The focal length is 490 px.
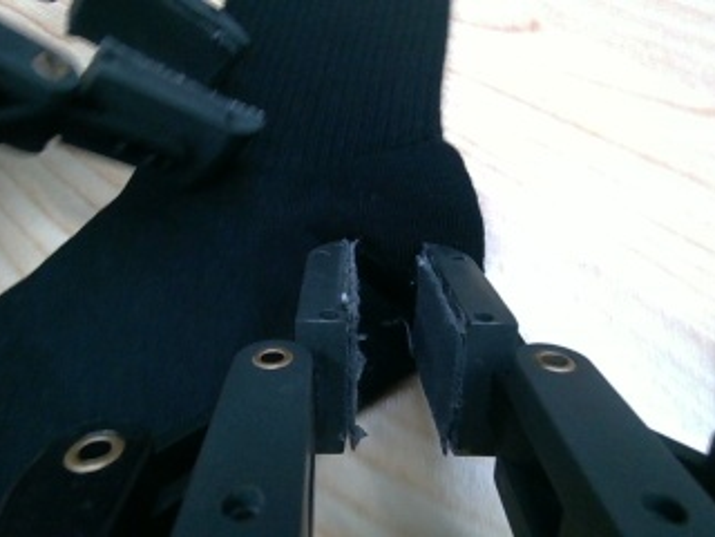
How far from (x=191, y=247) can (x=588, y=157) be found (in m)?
0.107

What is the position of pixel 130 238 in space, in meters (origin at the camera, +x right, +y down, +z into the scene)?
(-0.050, -0.007, 0.105)

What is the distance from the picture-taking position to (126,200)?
0.112 meters

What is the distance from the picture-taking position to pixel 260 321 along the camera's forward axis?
96mm

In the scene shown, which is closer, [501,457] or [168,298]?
[501,457]

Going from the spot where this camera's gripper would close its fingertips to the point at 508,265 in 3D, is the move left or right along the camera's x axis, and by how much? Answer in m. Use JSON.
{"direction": "right", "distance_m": 0.031}

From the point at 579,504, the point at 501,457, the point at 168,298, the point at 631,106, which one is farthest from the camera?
the point at 631,106

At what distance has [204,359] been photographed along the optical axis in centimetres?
9.3

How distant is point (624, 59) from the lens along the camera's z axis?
151 mm

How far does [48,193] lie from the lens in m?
0.129

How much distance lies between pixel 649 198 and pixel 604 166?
0.54 inches

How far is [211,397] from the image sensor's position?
9.0cm

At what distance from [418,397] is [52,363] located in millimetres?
71

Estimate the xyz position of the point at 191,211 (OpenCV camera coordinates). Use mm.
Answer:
(-38, -13, 110)

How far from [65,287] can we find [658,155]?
0.152 meters

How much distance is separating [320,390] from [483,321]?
0.087 feet

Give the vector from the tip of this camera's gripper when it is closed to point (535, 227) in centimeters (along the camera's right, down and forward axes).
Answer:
(3.9, -1.7, 1.2)

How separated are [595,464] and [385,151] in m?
0.086

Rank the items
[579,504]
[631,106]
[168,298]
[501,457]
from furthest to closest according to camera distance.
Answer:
[631,106] > [168,298] > [501,457] > [579,504]

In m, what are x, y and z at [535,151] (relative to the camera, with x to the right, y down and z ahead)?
(0.049, -0.032, 0.135)

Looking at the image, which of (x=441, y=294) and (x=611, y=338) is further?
(x=611, y=338)

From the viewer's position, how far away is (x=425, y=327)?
0.087 m

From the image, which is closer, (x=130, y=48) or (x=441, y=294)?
(x=441, y=294)

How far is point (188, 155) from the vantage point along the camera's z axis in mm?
101

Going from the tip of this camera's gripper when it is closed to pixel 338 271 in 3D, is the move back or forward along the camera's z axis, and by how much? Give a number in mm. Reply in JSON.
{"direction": "back", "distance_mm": 25}

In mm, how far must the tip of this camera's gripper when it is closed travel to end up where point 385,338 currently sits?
19

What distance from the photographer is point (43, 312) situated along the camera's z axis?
0.097 m
